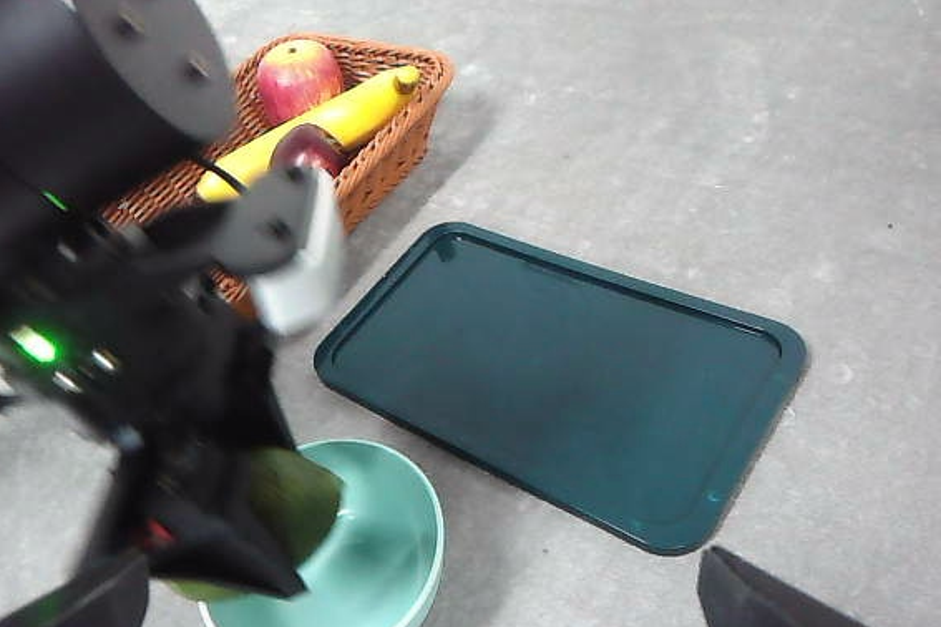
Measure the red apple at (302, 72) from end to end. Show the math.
True span ≈ 6.7 cm
Opposite edges: (259, 94), (333, 57)
Span in pixels = √((333 − 259)² + (94 − 57)²) = 83 px
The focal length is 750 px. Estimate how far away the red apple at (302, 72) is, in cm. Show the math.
Distance = focal length × true span / span in pixels = 750 × 6.7 / 83 = 60.5 cm
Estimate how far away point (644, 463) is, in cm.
40.1
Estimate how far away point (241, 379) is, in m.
0.280
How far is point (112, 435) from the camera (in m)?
0.239
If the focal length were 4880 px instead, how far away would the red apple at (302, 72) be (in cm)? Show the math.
Distance = focal length × true span / span in pixels = 4880 × 6.7 / 83 = 393.9 cm
